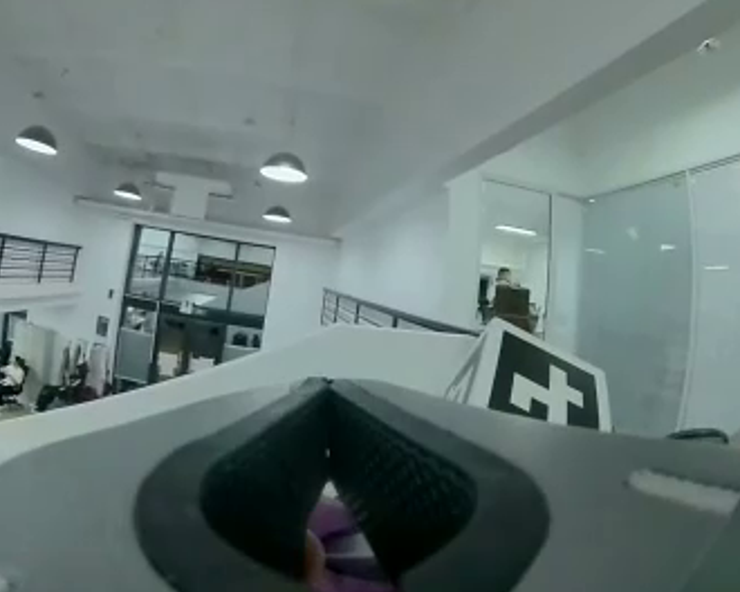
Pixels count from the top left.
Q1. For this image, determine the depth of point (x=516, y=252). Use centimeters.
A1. About 335.2 cm from the camera.

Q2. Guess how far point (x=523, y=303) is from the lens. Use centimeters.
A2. Roughly 181.2 cm.

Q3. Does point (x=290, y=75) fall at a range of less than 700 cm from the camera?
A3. Yes.

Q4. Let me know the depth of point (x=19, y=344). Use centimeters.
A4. I'd say 545.2 cm.

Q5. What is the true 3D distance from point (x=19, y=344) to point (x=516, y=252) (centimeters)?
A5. Approximately 967.7 cm.

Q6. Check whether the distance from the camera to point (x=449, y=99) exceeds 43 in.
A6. Yes.

